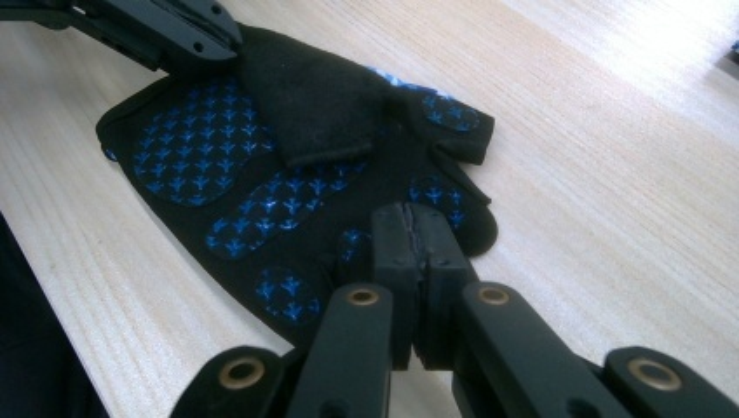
From the camera's point of view, which is nearer: pixel (548, 192) or pixel (342, 47)?

Pixel (548, 192).

Which is farther from the spot the photo was taken from, pixel (445, 23) or pixel (318, 180)?

Pixel (445, 23).

What's the z-distance of pixel (626, 157) from the camera? In m, please.

0.122 m.

